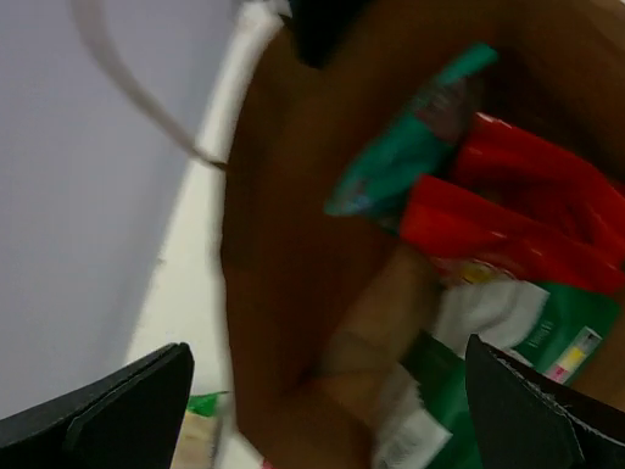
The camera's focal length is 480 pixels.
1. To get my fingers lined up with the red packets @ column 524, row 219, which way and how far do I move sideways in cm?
right by 11.1 cm
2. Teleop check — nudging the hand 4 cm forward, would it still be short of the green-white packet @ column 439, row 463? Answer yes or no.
no
